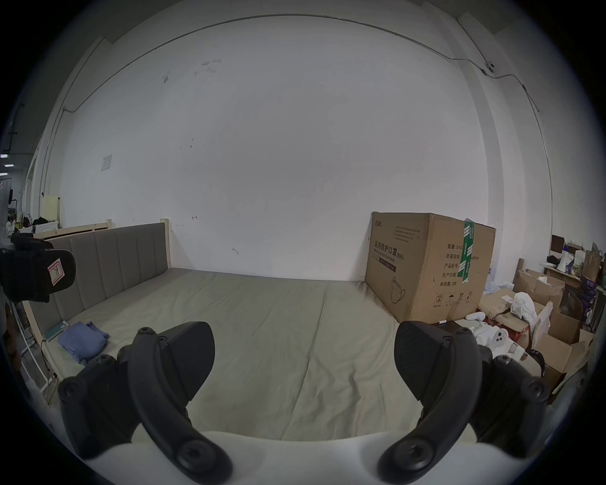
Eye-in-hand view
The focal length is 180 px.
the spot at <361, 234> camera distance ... 1.198 meters
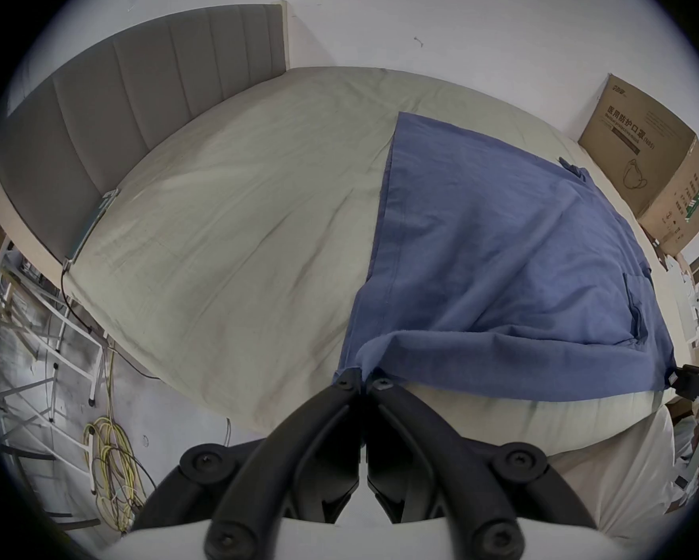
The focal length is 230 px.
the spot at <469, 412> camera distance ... 0.124 meters
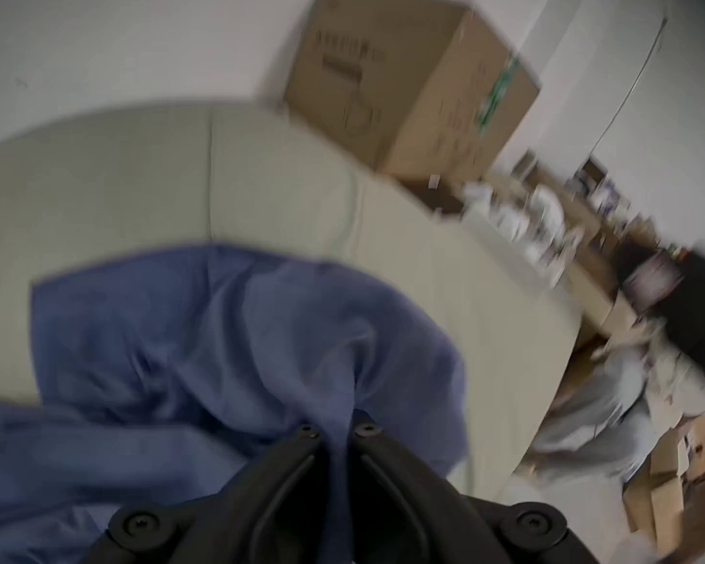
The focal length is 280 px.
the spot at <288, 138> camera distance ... 0.596 meters
